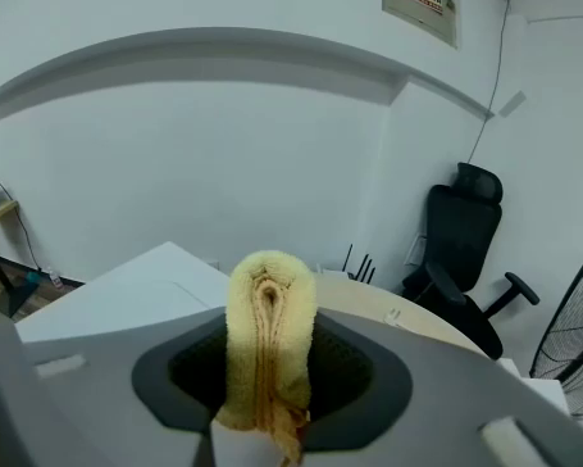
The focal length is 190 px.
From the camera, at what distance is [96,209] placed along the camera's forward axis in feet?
2.566

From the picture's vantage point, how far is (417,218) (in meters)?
0.994

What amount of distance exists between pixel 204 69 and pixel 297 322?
0.934 meters

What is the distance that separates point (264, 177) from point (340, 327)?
33.68 inches

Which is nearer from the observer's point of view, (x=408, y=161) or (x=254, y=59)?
(x=254, y=59)

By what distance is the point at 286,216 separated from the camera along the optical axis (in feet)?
3.227

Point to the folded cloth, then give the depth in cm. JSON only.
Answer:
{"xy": [269, 329], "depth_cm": 8.4}

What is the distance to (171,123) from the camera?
2.201 ft

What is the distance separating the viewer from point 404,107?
706 millimetres

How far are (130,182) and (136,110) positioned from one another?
13.85 inches

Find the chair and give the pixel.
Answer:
(463,237)

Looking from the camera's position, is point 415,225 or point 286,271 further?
point 415,225

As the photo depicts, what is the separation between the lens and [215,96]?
0.655m

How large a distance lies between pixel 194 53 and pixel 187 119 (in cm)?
28.9

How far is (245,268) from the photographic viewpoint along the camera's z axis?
0.088 m

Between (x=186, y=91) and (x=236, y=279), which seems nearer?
(x=236, y=279)

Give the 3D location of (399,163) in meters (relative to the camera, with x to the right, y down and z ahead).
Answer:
(0.522, -0.324, 0.842)

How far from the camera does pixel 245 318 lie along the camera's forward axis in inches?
3.15

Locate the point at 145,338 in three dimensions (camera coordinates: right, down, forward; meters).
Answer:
(-0.054, 0.041, 0.058)
